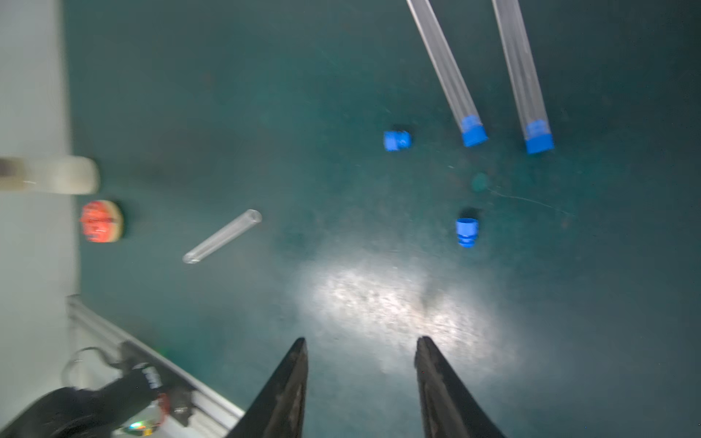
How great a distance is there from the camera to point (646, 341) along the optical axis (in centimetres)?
16.8

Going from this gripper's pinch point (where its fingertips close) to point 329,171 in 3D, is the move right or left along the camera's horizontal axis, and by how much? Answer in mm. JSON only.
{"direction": "left", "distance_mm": 32}

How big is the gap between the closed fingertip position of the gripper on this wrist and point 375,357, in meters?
0.183

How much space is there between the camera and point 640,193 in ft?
0.533

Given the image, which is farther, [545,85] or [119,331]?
[119,331]

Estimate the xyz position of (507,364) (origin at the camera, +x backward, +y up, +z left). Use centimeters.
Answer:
(-20.4, -11.7, -12.3)

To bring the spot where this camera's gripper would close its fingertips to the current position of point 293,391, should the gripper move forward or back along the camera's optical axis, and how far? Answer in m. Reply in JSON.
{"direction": "back", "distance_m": 0.020}

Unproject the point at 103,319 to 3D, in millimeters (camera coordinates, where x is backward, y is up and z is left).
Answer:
(-499, -201, 520)

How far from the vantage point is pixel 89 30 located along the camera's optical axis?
1.409 ft

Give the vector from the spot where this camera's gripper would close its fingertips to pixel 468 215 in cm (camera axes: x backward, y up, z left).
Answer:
(-11.2, 4.9, -9.1)

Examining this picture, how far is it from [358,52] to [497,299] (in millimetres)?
241

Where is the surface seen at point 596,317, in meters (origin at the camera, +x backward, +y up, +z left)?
(-0.178, -0.070, -0.172)

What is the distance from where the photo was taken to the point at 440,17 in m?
0.203

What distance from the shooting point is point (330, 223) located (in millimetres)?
262

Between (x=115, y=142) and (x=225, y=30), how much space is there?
0.304 metres

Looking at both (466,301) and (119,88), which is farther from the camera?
(119,88)

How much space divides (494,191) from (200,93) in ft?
1.215

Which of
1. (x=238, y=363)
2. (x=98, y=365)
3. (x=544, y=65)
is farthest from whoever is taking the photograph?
(x=98, y=365)

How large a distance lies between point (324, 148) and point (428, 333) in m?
0.198

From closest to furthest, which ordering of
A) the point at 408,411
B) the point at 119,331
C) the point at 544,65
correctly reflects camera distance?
the point at 544,65 → the point at 408,411 → the point at 119,331

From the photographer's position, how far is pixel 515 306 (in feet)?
0.650

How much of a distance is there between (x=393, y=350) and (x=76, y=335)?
2.448ft

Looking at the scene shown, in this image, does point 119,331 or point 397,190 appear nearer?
point 397,190

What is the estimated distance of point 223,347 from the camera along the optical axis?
0.354m

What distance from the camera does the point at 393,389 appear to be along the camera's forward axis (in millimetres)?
249

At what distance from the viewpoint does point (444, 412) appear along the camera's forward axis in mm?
68

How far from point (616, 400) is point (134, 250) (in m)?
0.637
